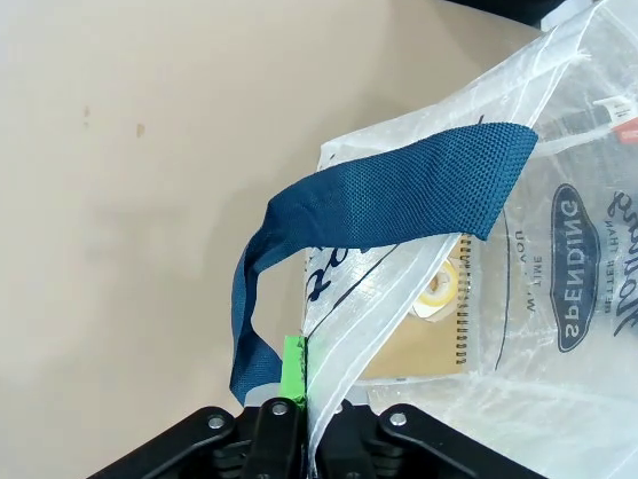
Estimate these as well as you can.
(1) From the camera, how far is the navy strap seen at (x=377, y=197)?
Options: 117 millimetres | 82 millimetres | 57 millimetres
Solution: 117 millimetres
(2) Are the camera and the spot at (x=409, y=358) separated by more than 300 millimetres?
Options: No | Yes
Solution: Yes
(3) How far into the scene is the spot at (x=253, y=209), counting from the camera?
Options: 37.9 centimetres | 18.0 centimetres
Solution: 37.9 centimetres
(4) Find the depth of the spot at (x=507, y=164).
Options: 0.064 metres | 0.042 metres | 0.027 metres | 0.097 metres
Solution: 0.097 metres
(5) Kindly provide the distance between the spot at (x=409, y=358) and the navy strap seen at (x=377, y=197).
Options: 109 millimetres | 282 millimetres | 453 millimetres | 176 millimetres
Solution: 282 millimetres
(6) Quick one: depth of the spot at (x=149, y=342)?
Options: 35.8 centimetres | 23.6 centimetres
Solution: 35.8 centimetres
